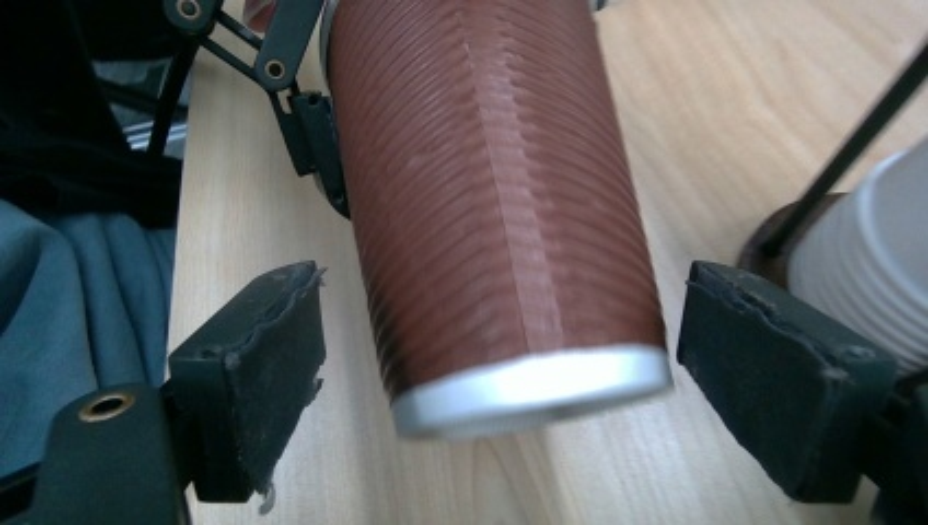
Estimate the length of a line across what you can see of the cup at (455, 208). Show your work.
Physical size ~ 6.0 cm
Edges: (355, 228), (628, 176)
Size in pixels = sqrt((628 - 355)**2 + (228 - 176)**2) = 278 px
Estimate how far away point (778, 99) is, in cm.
25.3
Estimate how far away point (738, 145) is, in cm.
23.9
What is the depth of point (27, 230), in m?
0.206
